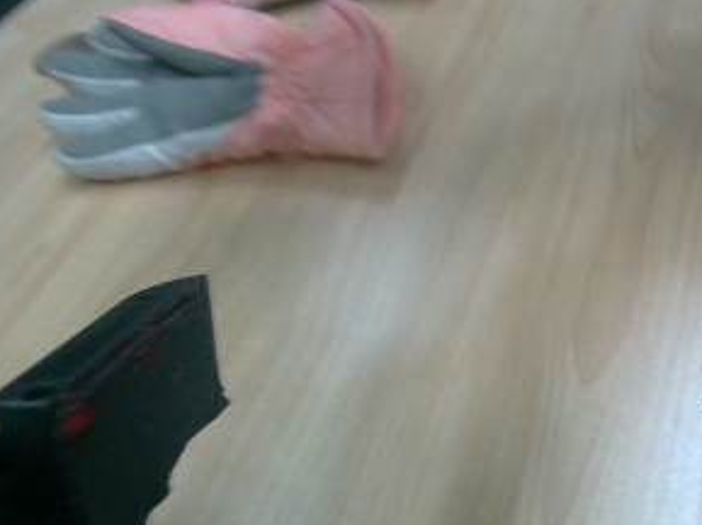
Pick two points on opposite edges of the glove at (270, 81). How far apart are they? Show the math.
Physical span ≈ 19.2 cm
Edges: (65, 98), (394, 72)
Span in the image = √((394 - 65)² + (98 - 72)²) = 330 px
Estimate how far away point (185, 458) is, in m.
0.21
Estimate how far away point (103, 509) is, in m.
0.06
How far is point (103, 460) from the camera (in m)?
0.06
